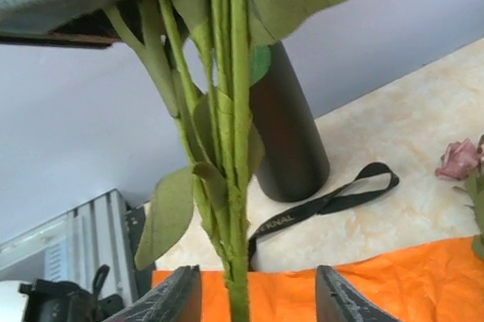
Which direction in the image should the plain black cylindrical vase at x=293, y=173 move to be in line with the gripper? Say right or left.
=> left
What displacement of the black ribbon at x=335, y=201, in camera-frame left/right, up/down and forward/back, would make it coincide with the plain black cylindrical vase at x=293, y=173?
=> left by 5.4 centimeters, then up by 3.5 centimeters, then back by 1.6 centimeters
